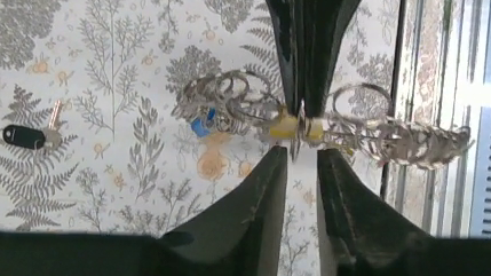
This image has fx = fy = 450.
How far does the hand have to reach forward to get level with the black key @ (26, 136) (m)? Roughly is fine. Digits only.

0.19

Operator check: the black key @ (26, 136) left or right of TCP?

left

